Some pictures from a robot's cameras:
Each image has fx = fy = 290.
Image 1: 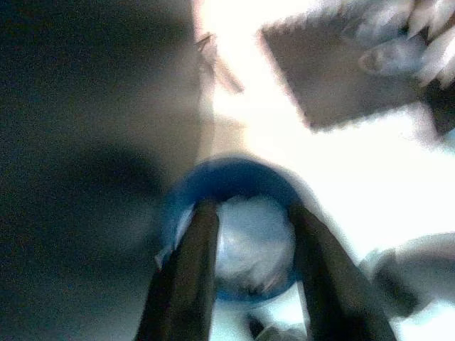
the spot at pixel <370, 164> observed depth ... 85.6 centimetres
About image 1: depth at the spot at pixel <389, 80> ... 100.2 centimetres
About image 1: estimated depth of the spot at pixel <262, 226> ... 62.9 centimetres
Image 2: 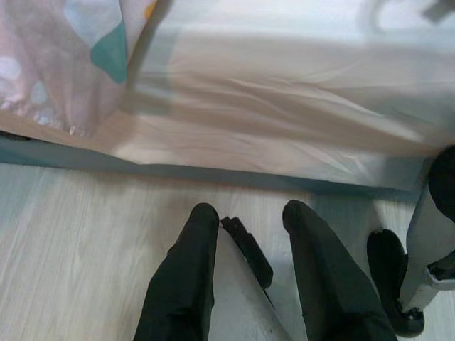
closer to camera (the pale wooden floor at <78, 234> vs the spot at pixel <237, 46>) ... The spot at pixel <237, 46>
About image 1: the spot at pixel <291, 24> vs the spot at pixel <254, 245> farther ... The spot at pixel <291, 24>
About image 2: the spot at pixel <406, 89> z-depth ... 22.1 centimetres
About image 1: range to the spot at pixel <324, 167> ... 84.7 centimetres
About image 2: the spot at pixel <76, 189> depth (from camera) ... 61.7 centimetres
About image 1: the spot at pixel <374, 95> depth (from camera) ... 96.7 centimetres
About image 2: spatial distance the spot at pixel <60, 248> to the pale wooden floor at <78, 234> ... 4.4 centimetres
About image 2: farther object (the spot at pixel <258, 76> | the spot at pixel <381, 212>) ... The spot at pixel <381, 212>
